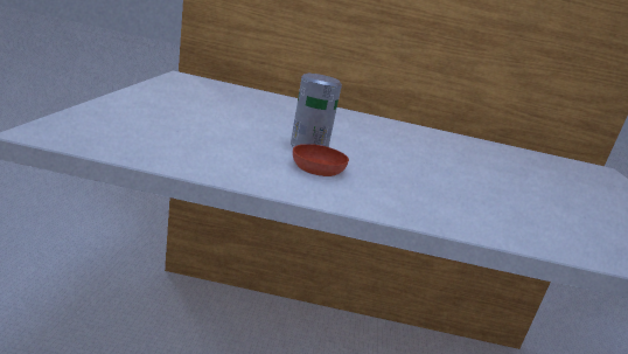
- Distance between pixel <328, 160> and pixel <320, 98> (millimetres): 99 millimeters
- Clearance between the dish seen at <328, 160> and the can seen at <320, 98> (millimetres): 10 millimeters
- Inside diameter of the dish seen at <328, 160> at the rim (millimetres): 84 millimeters
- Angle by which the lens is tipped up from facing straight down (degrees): 69 degrees
